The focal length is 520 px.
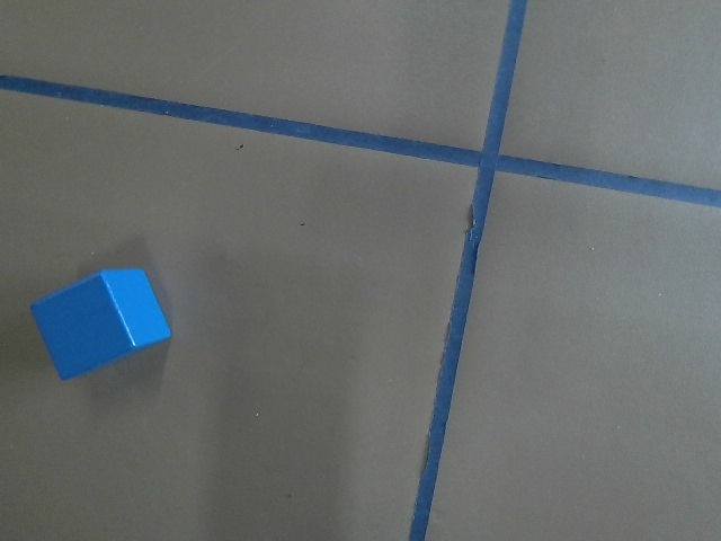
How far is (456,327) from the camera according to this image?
33.2cm

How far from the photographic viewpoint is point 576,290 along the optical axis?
1.069 feet

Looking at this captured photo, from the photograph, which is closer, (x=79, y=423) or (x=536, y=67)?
(x=536, y=67)

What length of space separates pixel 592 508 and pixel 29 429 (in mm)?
376

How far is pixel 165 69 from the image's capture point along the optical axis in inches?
13.53

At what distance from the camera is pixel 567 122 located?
1.064 feet

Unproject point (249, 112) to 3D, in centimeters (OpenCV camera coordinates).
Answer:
(-7.3, -10.2, 34.0)

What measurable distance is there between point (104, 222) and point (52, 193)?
0.042 m

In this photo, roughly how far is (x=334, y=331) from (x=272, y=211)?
0.088 meters

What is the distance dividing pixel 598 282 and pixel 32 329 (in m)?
0.376

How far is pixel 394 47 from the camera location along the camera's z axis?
332 mm

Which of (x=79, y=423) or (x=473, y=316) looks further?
(x=79, y=423)

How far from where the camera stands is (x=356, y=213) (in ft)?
1.100

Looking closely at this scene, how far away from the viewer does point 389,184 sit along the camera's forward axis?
33.3cm

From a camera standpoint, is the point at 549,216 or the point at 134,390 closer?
the point at 549,216

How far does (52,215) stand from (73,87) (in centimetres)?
8.7

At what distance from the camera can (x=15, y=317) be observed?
35.6 cm

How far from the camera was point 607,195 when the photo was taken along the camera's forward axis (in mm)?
323

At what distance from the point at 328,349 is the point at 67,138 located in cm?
22.6

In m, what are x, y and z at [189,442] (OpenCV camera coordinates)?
(-0.115, 0.116, 0.347)

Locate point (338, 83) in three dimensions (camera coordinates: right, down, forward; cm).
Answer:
(-1.5, -11.9, 33.5)
